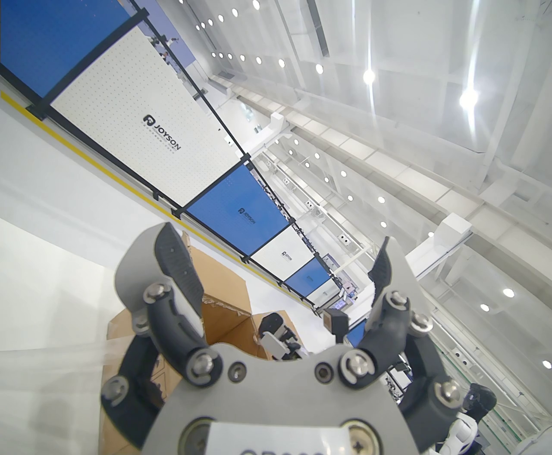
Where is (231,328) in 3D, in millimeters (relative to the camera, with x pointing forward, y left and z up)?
(597, 144, -294)

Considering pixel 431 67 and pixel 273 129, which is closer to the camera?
pixel 431 67

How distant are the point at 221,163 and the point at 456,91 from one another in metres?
8.077

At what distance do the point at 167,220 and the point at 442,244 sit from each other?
899.2cm

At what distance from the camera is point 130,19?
4.612 ft

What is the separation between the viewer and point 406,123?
315.23 inches

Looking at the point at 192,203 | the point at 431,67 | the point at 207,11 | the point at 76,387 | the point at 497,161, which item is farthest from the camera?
the point at 207,11

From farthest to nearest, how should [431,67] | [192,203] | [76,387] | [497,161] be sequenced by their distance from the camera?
[497,161] > [431,67] > [192,203] > [76,387]

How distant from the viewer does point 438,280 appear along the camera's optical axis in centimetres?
932.7

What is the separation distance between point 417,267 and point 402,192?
319.3 cm

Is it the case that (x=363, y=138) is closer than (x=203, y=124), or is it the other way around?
(x=203, y=124)

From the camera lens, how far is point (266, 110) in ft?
33.797

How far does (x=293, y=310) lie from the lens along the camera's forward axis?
4548 mm

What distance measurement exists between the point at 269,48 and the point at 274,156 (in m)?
4.632

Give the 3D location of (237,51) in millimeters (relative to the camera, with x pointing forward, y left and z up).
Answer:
(9793, 2157, 8728)

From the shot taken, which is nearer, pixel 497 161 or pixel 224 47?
pixel 497 161

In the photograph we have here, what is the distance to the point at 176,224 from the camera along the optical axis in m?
2.418

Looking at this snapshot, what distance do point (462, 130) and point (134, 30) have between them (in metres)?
9.378

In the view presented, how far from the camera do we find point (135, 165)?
2.057 meters

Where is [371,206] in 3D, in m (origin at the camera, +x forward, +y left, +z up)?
(9.751, -4.313, 1.040)

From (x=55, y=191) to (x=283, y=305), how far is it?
3723 millimetres

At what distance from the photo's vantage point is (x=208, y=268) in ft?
1.762

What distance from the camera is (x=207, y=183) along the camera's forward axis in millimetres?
2559
